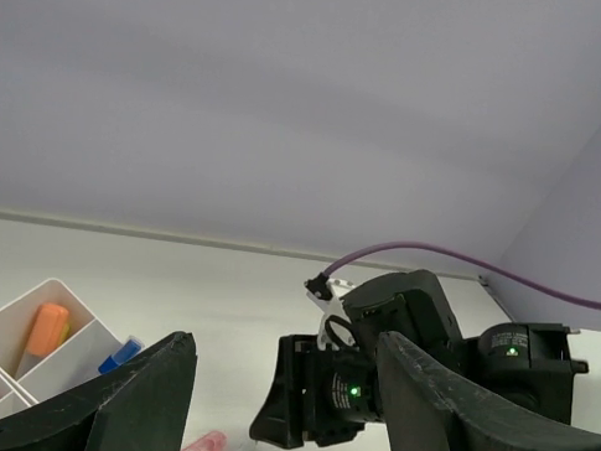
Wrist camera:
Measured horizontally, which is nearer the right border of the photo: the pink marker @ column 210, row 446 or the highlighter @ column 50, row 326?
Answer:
the pink marker
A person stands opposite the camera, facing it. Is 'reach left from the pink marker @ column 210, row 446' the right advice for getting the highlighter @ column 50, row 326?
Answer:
no
